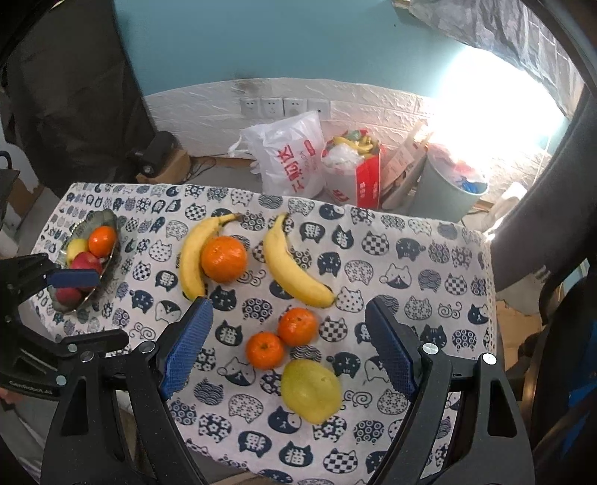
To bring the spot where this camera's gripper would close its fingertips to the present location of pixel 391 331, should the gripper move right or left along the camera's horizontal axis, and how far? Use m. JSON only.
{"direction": "right", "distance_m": 0.042}

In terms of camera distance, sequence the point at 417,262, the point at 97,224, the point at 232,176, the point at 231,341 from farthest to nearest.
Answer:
the point at 232,176
the point at 97,224
the point at 417,262
the point at 231,341

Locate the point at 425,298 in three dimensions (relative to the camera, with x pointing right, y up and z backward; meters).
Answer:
(0.199, -0.082, -0.285)

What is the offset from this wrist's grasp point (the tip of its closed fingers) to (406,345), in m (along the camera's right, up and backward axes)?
(0.044, -0.003, 0.056)

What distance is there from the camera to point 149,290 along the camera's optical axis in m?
0.302

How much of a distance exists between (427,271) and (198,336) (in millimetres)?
324

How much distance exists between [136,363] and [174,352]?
1.6 cm

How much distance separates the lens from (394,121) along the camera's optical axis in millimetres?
653

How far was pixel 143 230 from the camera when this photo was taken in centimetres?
38.1

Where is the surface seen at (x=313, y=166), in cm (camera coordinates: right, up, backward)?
(8.6, 26.3, -77.0)

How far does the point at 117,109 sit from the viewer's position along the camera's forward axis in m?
0.645

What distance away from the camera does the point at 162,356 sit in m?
0.067

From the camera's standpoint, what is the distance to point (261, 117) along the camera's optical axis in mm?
785

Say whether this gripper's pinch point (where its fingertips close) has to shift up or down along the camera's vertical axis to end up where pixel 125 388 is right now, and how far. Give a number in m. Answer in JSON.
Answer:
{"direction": "down", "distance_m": 0.019}

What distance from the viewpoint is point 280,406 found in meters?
0.226

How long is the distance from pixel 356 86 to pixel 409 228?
1.810ft

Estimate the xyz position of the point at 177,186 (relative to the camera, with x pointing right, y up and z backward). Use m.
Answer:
(-0.221, 0.109, -0.412)

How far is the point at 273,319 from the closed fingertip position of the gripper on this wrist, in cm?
18.1

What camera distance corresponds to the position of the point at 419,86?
51.5 cm

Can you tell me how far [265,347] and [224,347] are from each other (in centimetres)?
7.4

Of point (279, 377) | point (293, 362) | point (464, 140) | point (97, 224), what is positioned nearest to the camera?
point (293, 362)

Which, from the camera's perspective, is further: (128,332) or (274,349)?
(128,332)

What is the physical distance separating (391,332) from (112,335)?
0.556 feet

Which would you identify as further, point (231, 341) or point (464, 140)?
point (464, 140)

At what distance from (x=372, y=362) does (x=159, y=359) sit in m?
0.267

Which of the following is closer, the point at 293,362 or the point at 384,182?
the point at 293,362

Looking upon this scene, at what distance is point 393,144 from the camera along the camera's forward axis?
0.733 m
